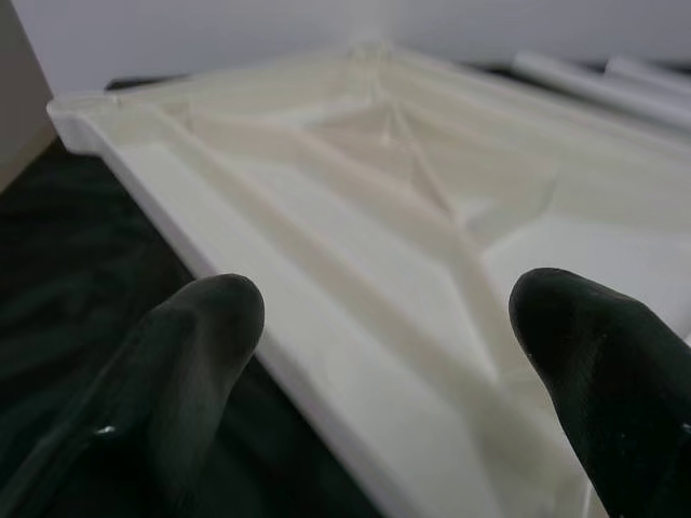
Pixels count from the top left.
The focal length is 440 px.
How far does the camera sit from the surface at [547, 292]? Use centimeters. About 8.9 cm from the camera.
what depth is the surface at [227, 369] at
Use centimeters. It's roughly 8.3 cm from the lens.
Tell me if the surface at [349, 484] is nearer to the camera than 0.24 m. yes
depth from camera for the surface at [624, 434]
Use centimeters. Estimated at 6.4 cm.
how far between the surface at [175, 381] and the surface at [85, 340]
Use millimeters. About 183 mm apart.
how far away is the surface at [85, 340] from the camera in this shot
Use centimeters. About 21.1 cm.
